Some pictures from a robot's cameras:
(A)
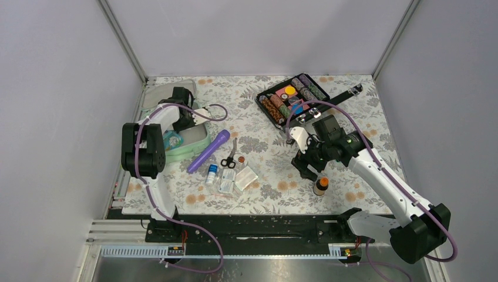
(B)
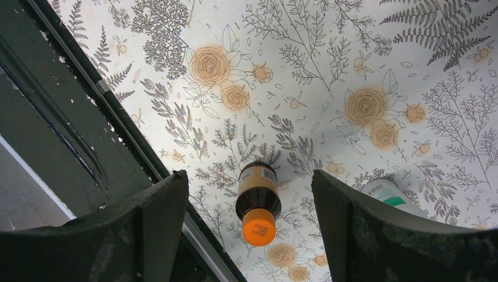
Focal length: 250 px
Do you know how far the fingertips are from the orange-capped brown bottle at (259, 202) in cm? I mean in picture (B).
8.6 cm
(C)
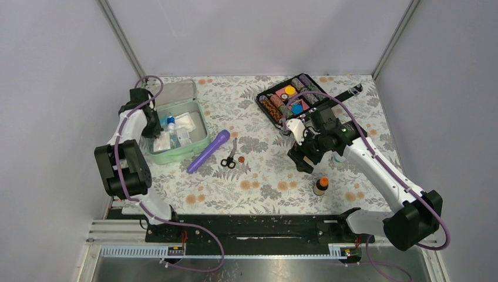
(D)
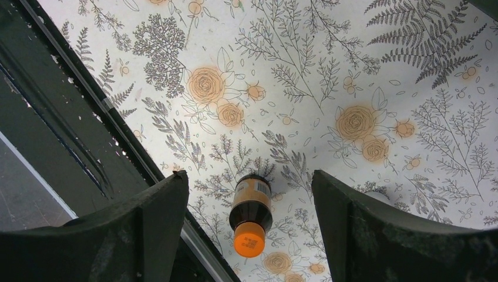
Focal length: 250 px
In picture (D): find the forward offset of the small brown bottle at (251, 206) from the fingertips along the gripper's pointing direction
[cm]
3.3 cm
